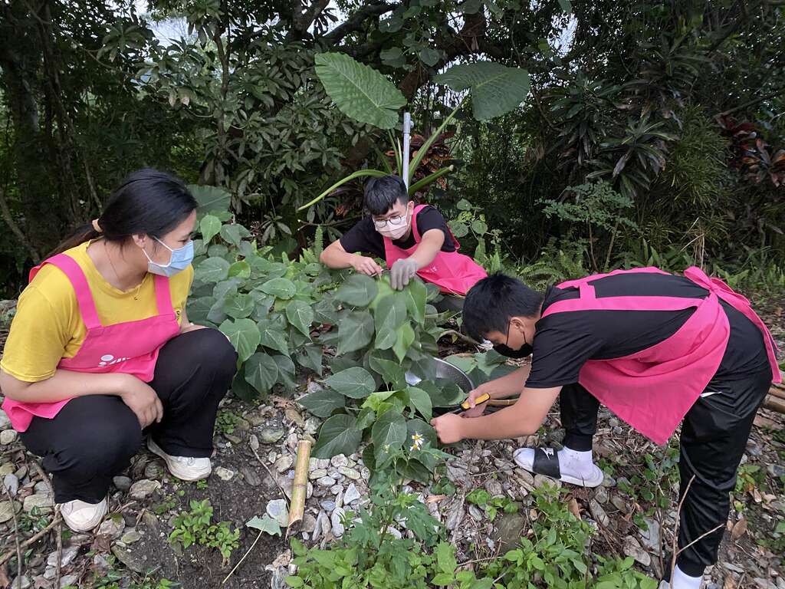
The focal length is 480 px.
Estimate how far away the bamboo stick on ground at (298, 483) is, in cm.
166.0
